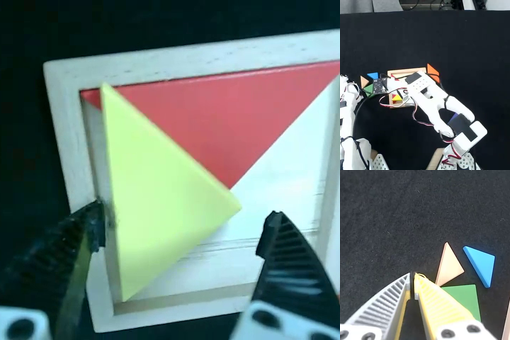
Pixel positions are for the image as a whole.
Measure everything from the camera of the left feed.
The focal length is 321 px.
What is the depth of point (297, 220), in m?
0.15
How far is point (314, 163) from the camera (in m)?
0.14
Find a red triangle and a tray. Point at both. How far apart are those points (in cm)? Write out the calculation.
Red triangle: at (230, 106), depth ~ 12.9 cm
Tray: at (63, 142), depth ~ 12.6 cm
Offset in the image plane ~ 6.8 cm
Depth offset = 12.9 - 12.6 = 0.3 cm
Total distance = sqrt(offset in the image plane**2 + depth offset**2) = sqrt(6.8**2 + 0.3**2) = 6.8 cm
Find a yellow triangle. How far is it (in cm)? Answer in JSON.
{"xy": [158, 206], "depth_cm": 13.1}
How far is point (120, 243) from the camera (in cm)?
13.5
